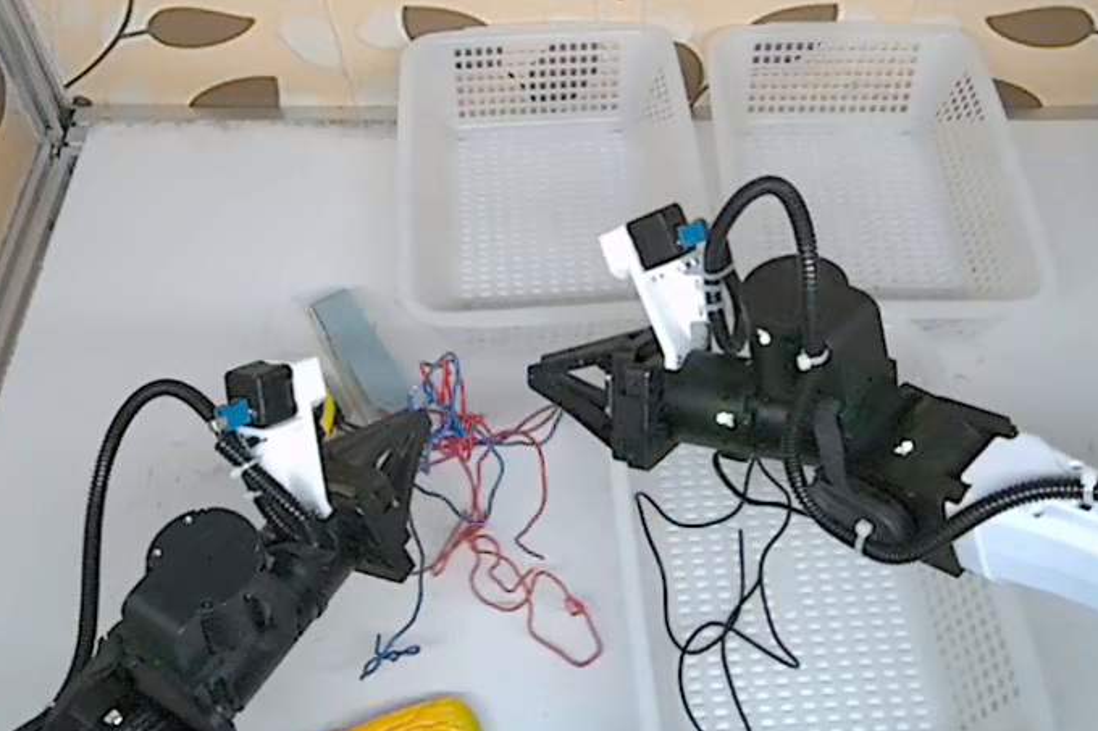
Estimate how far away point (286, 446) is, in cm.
66.2
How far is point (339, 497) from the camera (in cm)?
66.8
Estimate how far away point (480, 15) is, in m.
1.164
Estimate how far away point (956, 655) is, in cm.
83.7
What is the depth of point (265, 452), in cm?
65.9
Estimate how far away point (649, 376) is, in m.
0.677
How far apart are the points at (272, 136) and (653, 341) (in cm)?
65.3
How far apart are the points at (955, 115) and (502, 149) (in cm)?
44.1
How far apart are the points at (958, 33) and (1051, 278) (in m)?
0.307
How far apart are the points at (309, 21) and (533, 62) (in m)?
0.224
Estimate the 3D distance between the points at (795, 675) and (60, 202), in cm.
80.6
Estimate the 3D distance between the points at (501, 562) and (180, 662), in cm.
33.4
